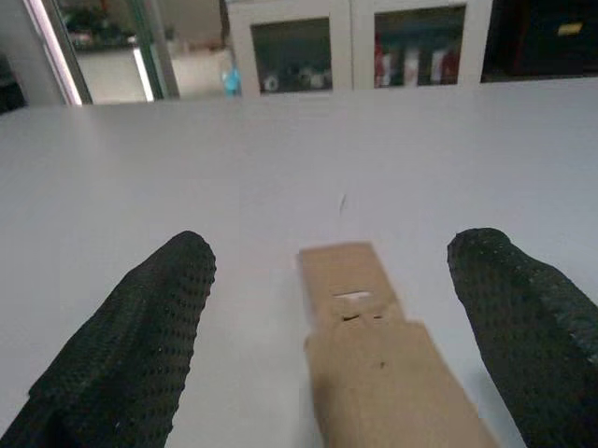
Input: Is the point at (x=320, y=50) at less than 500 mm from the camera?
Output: nope
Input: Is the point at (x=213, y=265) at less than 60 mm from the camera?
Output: nope
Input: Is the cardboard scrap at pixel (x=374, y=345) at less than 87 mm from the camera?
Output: nope
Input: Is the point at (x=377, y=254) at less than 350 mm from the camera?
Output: yep
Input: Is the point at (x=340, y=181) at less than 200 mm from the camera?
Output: nope
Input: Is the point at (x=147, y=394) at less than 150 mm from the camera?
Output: yep
